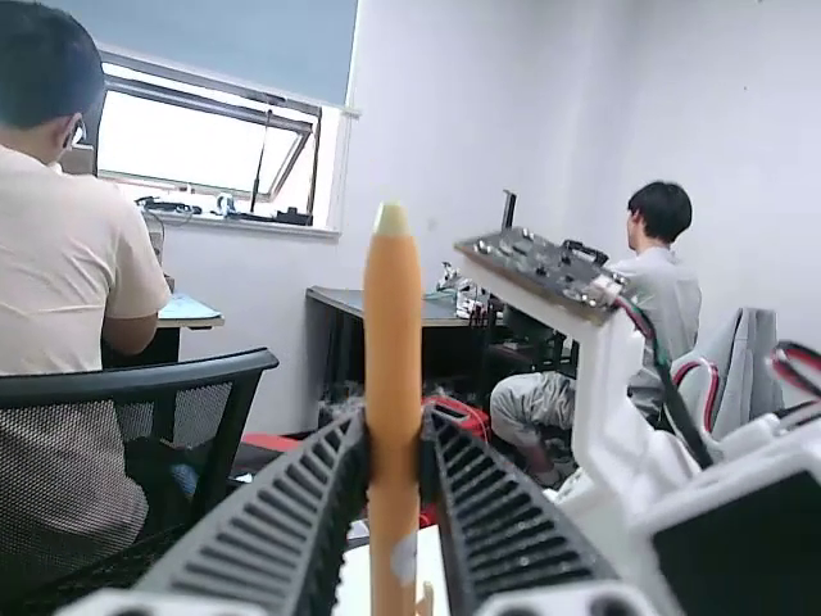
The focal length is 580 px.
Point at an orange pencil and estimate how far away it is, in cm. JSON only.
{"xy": [391, 270], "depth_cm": 11.7}
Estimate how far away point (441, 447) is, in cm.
11.6
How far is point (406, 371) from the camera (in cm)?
12.5
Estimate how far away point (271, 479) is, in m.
0.102
